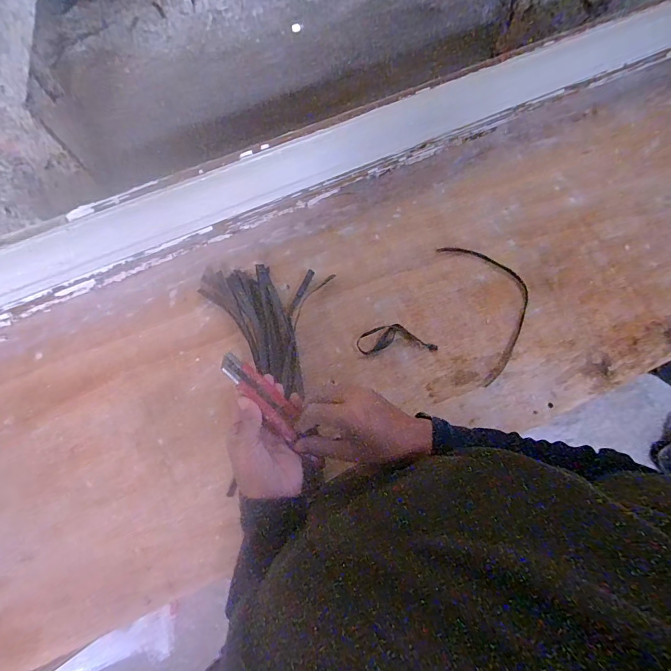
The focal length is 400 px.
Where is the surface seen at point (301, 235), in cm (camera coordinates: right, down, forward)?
(-5.6, -16.6, 65.6)

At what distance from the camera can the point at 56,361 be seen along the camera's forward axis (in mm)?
588

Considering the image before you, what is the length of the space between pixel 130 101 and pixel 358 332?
1.929m

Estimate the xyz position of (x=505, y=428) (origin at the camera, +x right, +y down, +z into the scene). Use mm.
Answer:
(241, 132, 563)

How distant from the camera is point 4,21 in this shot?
0.986 metres

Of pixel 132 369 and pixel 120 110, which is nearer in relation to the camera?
pixel 132 369

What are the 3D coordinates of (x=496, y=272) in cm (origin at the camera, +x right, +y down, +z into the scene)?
(25.6, -10.1, 63.2)

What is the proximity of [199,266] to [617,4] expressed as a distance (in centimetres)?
259.1

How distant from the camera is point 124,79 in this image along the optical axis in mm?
1866

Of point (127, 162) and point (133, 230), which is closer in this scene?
point (133, 230)

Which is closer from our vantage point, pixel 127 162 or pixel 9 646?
pixel 9 646

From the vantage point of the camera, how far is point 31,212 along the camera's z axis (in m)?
1.586

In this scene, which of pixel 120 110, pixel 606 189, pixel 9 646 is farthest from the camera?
pixel 120 110

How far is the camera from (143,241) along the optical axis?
0.593 metres

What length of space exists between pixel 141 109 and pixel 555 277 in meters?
1.997

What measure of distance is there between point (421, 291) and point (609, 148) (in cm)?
42.9

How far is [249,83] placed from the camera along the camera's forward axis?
6.365ft

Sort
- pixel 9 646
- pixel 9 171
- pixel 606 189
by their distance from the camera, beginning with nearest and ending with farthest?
pixel 9 646, pixel 606 189, pixel 9 171

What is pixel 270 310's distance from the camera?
598 mm

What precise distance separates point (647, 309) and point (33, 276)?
91.9 centimetres

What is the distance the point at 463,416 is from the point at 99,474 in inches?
19.94

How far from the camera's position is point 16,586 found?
50.4 cm

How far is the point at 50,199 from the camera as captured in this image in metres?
1.609
